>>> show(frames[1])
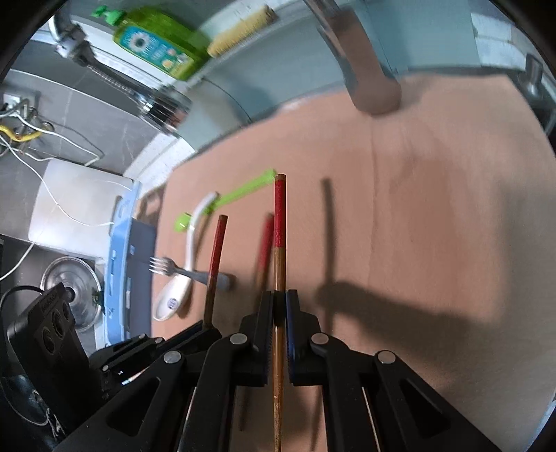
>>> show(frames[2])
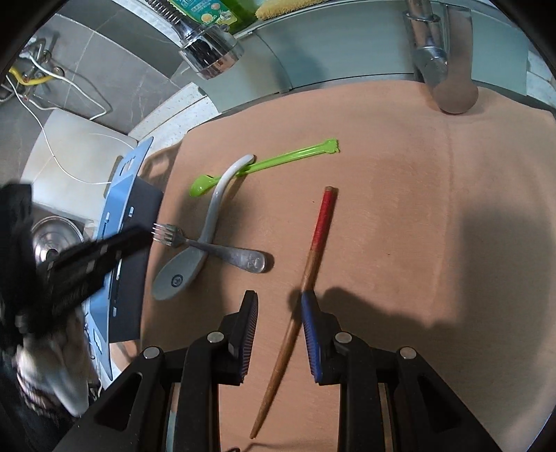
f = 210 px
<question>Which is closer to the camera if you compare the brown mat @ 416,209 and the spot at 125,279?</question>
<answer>brown mat @ 416,209</answer>
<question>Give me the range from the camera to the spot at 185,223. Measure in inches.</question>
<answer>9.1</answer>
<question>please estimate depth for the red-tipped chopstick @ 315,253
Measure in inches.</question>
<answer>5.6</answer>
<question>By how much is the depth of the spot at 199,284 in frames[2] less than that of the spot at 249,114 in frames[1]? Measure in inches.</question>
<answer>3.2</answer>
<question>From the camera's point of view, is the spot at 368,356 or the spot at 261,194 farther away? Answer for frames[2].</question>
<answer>spot at 261,194</answer>
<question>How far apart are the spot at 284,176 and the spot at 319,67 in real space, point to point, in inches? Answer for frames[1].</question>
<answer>7.3</answer>
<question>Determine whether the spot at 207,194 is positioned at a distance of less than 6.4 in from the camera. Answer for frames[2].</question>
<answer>Nope</answer>
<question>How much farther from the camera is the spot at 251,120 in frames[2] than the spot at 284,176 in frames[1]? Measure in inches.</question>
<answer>3.3</answer>
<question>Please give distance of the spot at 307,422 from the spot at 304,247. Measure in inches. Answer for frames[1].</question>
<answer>5.8</answer>
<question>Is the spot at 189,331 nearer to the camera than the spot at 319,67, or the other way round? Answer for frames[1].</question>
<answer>spot at 189,331</answer>
